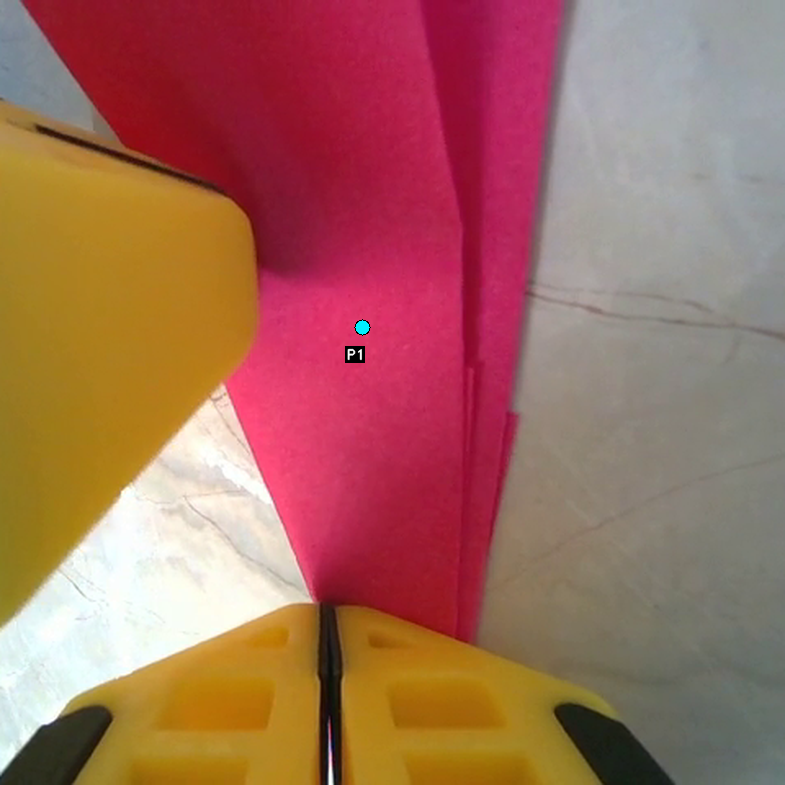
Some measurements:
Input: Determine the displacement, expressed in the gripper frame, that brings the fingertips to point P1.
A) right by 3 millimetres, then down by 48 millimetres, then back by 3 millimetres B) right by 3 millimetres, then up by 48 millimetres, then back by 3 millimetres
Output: B
